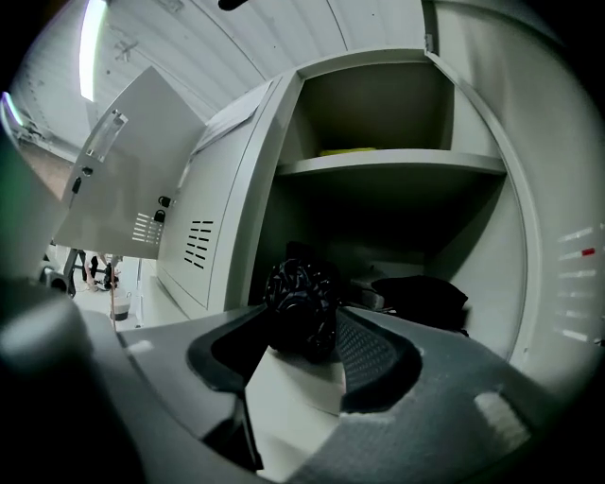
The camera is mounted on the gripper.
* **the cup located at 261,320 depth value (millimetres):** Not found
* **depth reading for the shelf located at 387,163 (millimetres):** 133
* **viewer distance to point 354,263 (millimetres):** 415
